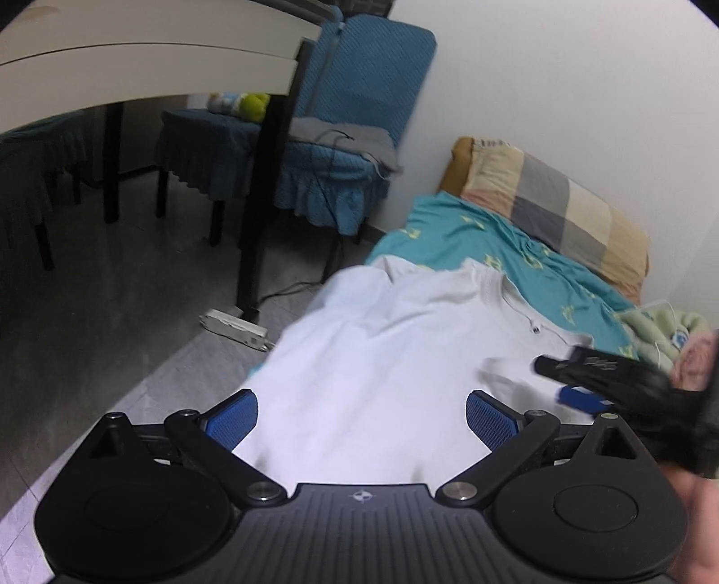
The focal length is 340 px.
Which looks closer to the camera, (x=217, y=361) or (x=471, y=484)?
(x=471, y=484)

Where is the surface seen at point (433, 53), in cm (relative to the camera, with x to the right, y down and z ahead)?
(25.8, -94.7, 93.2)

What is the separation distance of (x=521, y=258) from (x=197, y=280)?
88.5cm

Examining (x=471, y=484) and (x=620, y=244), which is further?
(x=620, y=244)

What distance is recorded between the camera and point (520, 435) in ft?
0.260

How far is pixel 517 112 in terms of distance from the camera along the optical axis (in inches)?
36.80

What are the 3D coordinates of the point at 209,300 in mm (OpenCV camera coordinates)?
(-431, -35, 875)

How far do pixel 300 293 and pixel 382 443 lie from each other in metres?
0.824

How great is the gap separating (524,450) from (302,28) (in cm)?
66.3

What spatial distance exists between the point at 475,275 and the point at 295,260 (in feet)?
2.586

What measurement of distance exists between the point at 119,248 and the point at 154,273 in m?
0.213

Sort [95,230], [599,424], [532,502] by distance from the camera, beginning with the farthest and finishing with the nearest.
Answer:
[95,230]
[599,424]
[532,502]

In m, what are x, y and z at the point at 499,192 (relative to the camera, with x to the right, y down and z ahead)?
(0.384, -0.342, 0.853)

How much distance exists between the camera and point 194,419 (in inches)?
3.51

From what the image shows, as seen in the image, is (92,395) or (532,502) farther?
(92,395)

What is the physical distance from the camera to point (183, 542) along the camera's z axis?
4.1cm

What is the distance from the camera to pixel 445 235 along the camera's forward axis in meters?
0.623

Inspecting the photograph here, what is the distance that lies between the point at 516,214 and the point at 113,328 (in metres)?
1.107

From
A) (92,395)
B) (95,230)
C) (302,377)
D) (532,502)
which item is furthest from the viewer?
(95,230)

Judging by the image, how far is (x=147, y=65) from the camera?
9.82 inches

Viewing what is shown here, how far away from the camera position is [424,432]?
0.264 metres

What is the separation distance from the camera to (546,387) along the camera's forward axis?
0.311 metres

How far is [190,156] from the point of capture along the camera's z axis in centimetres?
89.1
